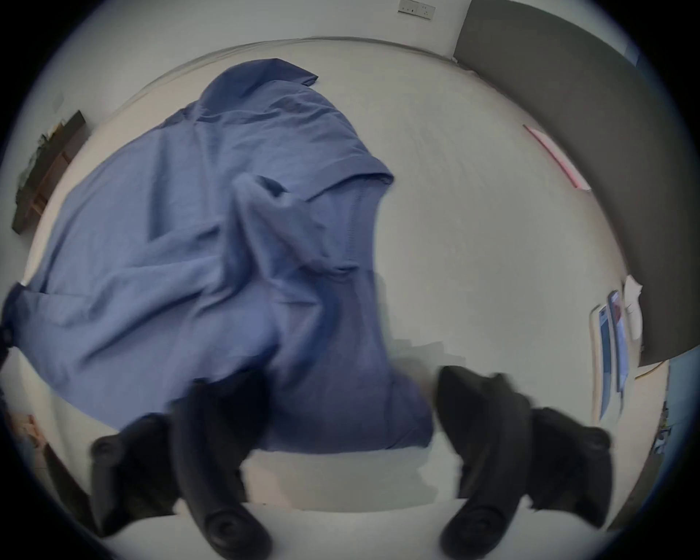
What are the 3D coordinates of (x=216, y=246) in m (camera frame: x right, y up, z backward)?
(-0.088, 0.022, -0.117)

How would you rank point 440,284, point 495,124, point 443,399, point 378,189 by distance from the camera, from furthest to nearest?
point 495,124
point 378,189
point 440,284
point 443,399

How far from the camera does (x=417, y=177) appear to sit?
15.2 cm

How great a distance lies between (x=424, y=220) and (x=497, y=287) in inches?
2.88

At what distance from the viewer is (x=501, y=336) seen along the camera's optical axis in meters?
0.11

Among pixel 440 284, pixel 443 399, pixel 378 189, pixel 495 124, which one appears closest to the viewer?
pixel 443 399

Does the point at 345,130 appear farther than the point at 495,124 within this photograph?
No

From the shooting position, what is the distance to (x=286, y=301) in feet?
0.36

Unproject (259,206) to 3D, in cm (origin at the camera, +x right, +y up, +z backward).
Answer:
(-4.9, 4.0, -10.1)

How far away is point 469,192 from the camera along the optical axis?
15.4 centimetres

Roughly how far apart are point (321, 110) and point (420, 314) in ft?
0.69

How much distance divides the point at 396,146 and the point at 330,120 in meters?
0.07

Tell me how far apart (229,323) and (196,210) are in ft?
0.31

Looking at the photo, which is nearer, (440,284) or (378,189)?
(440,284)

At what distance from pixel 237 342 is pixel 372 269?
3.48 inches

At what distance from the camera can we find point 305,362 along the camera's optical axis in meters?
0.10

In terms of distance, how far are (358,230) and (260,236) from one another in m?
0.06

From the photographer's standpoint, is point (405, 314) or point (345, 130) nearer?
point (405, 314)

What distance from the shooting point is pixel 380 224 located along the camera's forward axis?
0.434 feet

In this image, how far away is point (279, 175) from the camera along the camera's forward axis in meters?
0.14

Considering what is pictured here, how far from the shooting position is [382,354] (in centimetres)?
10.5

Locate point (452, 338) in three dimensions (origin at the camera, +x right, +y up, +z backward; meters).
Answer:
(0.062, -0.035, -0.112)

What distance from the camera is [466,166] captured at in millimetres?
167
